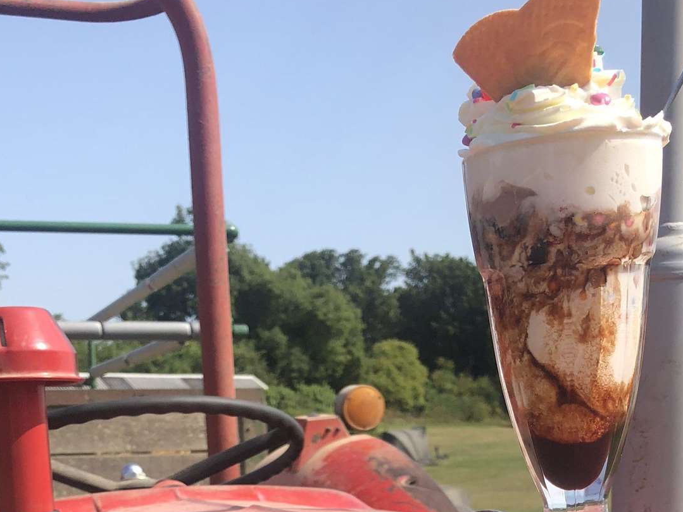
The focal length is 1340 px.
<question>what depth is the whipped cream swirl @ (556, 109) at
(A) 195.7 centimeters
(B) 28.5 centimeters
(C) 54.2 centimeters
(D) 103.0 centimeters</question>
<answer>C</answer>
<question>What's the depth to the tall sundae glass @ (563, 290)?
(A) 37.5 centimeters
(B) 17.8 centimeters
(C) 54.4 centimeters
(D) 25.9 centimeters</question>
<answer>C</answer>
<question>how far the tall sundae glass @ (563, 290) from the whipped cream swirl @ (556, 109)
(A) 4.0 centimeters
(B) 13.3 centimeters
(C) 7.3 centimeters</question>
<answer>C</answer>
